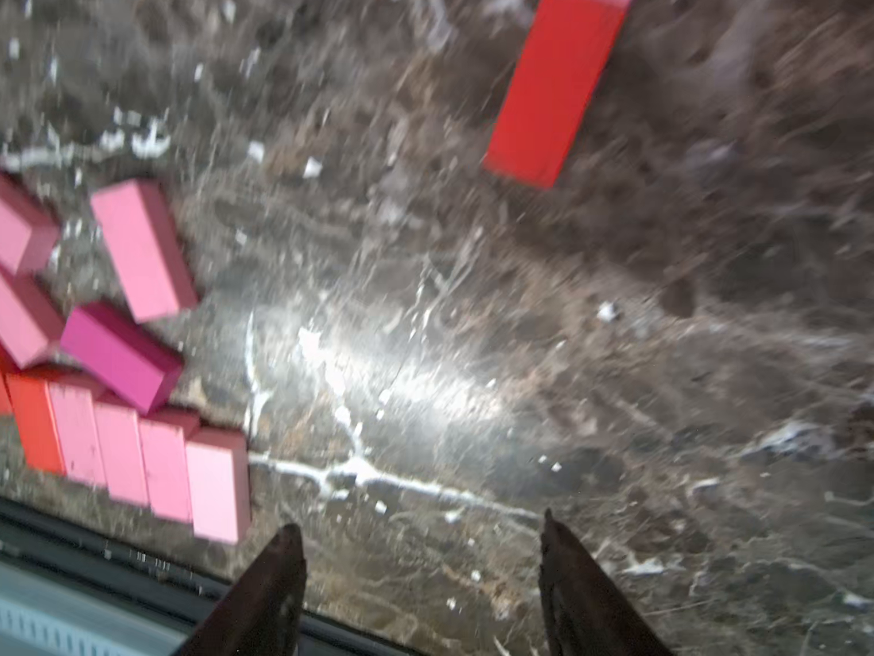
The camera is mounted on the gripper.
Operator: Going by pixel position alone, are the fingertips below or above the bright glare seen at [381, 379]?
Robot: The fingertips appear below the bright glare seen at [381, 379] in the image.
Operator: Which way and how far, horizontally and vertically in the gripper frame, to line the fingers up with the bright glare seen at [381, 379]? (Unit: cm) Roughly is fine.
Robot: Move 2 cm to the left and 3 cm down.
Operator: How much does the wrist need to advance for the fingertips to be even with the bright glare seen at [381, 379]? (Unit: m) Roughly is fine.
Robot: 0.11 m forward.
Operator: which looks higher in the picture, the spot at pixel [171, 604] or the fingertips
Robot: The fingertips are higher in the picture.
